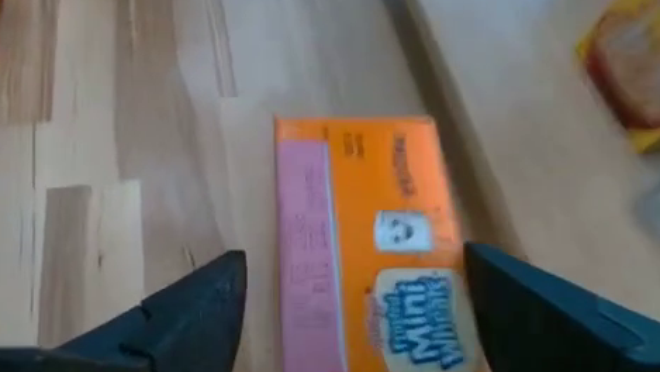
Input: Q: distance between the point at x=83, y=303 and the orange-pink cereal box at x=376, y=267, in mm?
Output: 159
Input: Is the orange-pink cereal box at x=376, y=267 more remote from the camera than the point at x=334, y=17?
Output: No
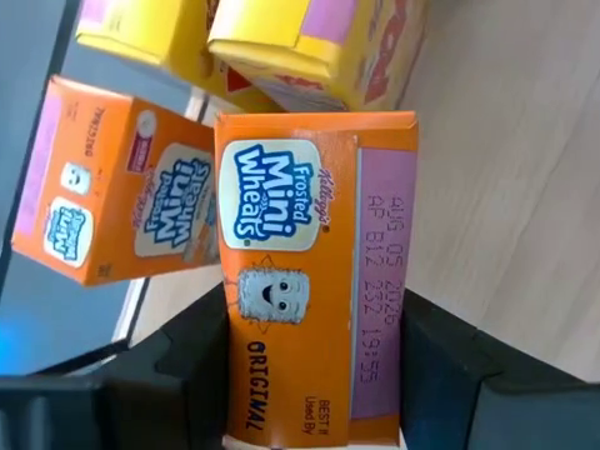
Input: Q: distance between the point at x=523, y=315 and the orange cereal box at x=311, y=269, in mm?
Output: 214
